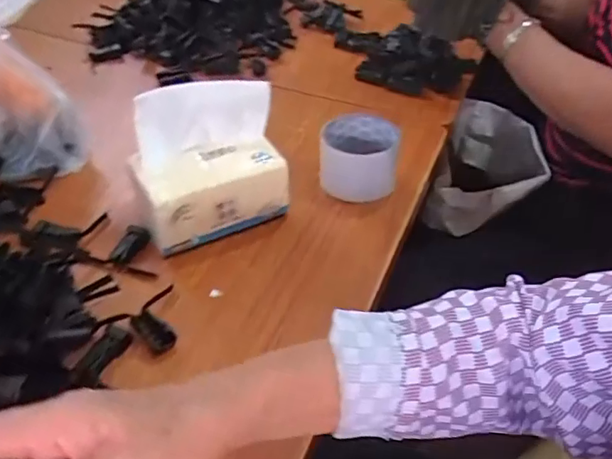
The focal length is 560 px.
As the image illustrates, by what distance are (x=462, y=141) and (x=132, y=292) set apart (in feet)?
2.148

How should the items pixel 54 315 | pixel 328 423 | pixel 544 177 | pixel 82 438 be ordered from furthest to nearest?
pixel 544 177 > pixel 54 315 > pixel 328 423 > pixel 82 438

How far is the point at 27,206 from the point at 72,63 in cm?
33.4

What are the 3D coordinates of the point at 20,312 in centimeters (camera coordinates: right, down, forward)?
(-20.7, 6.0, 42.2)

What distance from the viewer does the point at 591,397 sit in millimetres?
337

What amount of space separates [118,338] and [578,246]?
56.5 cm

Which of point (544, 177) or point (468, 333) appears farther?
point (544, 177)

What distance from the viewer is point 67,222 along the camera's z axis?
57.9 centimetres

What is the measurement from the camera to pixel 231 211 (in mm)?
534

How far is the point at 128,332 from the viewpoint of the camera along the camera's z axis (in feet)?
1.536

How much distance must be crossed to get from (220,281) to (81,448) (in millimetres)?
258

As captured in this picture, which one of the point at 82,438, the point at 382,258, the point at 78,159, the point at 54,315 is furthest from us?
the point at 78,159

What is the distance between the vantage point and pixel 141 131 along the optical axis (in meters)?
0.528

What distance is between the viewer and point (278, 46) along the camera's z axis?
87.0 cm

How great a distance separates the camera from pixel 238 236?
562mm

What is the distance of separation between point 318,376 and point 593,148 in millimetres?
599

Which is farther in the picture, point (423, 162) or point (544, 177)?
point (544, 177)

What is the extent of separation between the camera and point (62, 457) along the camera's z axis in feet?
0.890

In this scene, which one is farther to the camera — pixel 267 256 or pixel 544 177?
pixel 544 177

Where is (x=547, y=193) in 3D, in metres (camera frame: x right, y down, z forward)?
(0.332, -0.049, 0.757)

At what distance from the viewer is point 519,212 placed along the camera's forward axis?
0.759m

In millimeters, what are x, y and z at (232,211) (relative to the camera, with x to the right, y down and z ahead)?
(-69, -17, 534)

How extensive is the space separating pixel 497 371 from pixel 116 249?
1.170 ft
